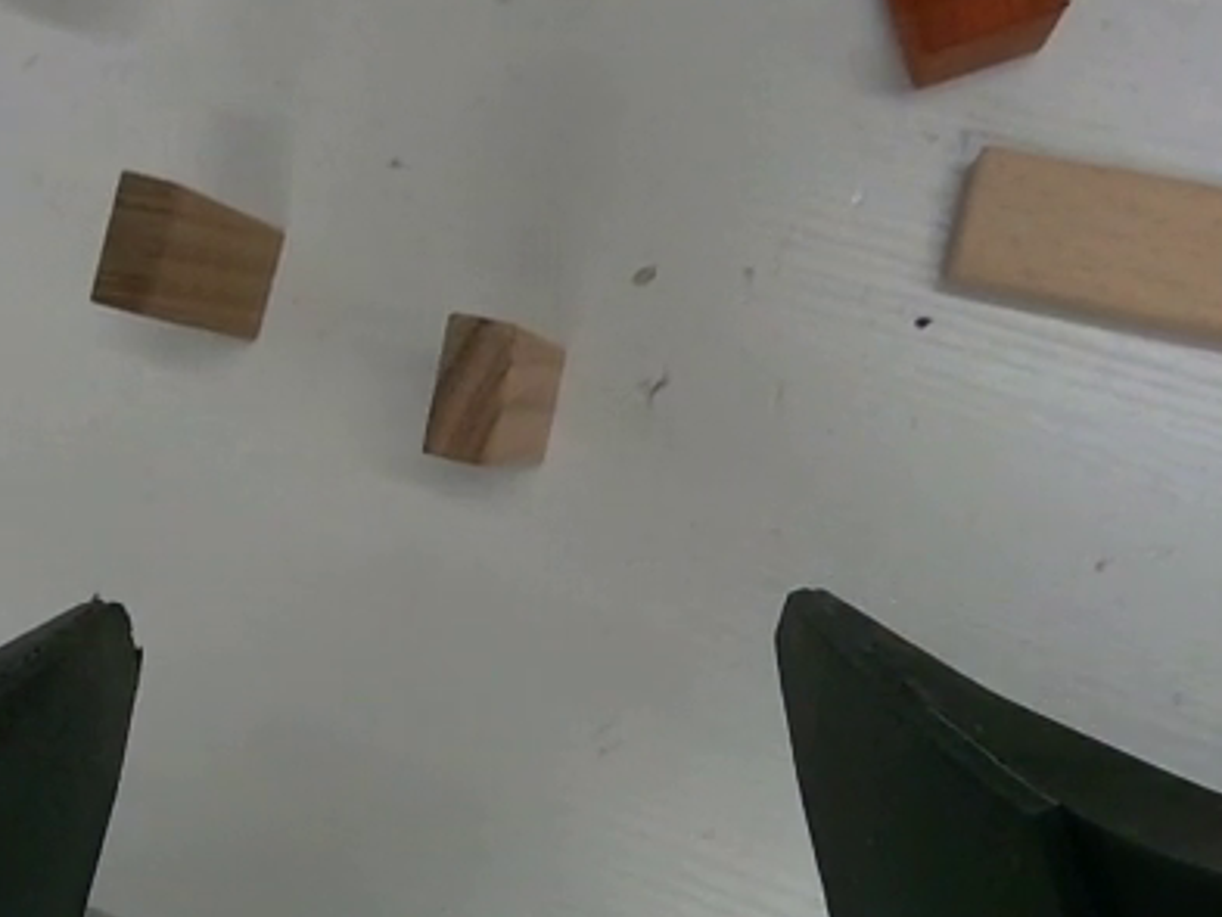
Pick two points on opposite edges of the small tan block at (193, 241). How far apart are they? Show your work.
Real size ~ 2.8 cm
Edge pixels: (174, 320), (204, 199)
Apparent size = sqrt((204 - 174)**2 + (320 - 199)**2) = 125 px
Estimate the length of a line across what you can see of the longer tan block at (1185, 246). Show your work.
Real size ~ 3.2 cm
Edge pixels: (1170, 330), (1198, 183)
Apparent size = sqrt((1198 - 1170)**2 + (330 - 183)**2) = 150 px
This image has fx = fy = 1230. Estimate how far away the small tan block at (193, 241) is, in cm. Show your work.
Distance from the camera = focal length * real size / apparent size = 1230 * 2.8 / 125 = 27.6 cm
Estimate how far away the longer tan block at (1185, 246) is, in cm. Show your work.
Distance from the camera = focal length * real size / apparent size = 1230 * 3.2 / 150 = 26.2 cm
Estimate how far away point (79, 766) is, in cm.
12.7
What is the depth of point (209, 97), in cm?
32.4
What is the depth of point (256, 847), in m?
0.32
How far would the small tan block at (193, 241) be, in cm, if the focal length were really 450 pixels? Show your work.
Distance from the camera = focal length * real size / apparent size = 450 * 2.8 / 125 = 10.1 cm
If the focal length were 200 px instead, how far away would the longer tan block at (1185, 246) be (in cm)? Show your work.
Distance from the camera = focal length * real size / apparent size = 200 * 3.2 / 150 = 4.3 cm
